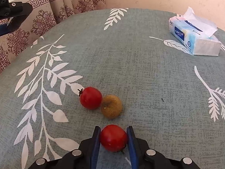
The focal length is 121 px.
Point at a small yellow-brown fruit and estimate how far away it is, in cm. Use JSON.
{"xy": [111, 107], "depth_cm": 13.4}
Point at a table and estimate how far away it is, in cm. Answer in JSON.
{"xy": [153, 81], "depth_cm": 17.2}
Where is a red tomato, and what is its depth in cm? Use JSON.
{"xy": [113, 138], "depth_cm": 10.6}
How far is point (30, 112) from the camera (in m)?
0.165
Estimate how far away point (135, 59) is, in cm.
20.5
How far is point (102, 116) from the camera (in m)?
0.149
